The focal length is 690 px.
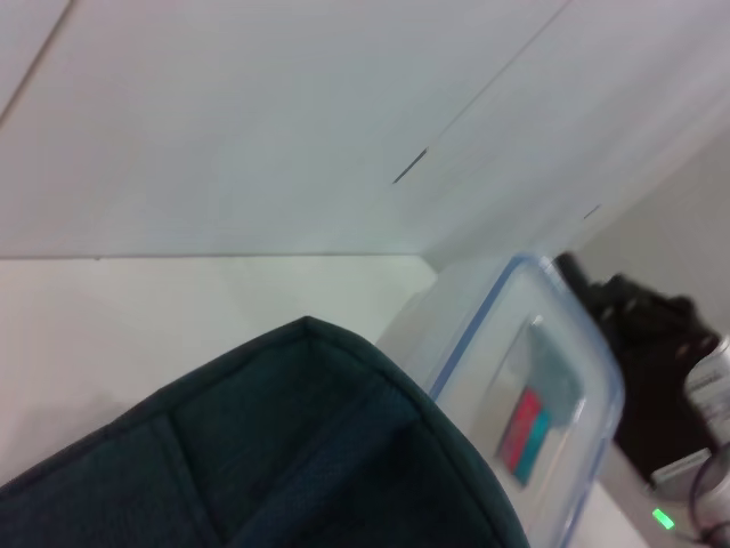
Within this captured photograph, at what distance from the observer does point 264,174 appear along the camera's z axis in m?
0.491

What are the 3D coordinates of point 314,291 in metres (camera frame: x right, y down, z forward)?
(-0.040, 0.013, 0.635)

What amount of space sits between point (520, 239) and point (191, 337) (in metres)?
0.776

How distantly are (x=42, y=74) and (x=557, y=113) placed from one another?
562mm

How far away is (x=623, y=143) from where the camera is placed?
3.308 ft

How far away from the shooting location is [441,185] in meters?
0.721

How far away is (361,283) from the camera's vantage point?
0.716 metres

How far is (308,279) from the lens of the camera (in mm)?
643

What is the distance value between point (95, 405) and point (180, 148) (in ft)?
0.505

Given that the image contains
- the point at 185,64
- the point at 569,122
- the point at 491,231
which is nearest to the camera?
the point at 185,64

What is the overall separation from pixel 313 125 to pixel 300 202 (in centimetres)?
10.0

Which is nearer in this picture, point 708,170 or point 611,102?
point 611,102

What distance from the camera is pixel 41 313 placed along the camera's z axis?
399 mm

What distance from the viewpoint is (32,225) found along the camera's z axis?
0.392m

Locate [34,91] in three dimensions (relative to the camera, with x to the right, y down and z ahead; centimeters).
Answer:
(-14.5, -8.3, 31.4)

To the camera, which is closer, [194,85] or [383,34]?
[194,85]

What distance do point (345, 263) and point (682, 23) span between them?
43.3 centimetres

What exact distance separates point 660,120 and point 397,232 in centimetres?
51.2

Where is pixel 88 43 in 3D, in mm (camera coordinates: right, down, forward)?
(-118, -103, 309)

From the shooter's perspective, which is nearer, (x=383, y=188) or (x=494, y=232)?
(x=383, y=188)

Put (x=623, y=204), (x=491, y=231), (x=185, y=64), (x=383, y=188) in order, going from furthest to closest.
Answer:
1. (x=623, y=204)
2. (x=491, y=231)
3. (x=383, y=188)
4. (x=185, y=64)

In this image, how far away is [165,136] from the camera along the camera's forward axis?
1.293 feet

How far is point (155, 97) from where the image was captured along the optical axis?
0.362 metres
